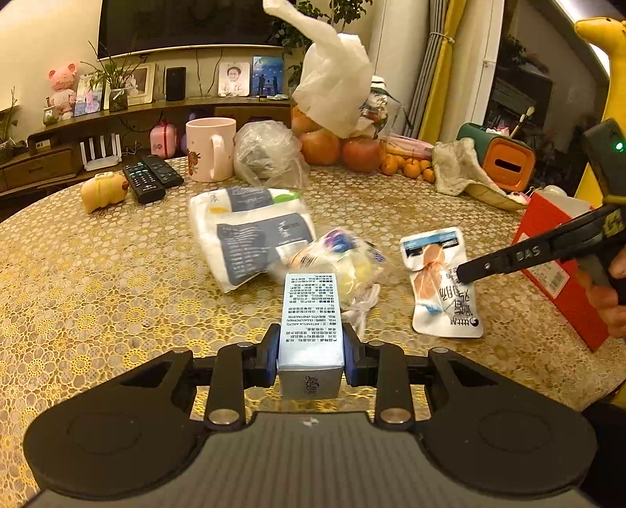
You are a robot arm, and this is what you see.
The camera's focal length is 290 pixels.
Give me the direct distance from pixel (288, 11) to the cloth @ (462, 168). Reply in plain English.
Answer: The distance is about 51.3 centimeters.
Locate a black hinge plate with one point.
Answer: I can't spot any black hinge plate.
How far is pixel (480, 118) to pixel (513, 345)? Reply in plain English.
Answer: ~168.9 centimeters
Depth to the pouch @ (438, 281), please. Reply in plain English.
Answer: Maybe 24.3 centimeters.
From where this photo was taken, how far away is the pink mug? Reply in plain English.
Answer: That's 40.2 centimeters.
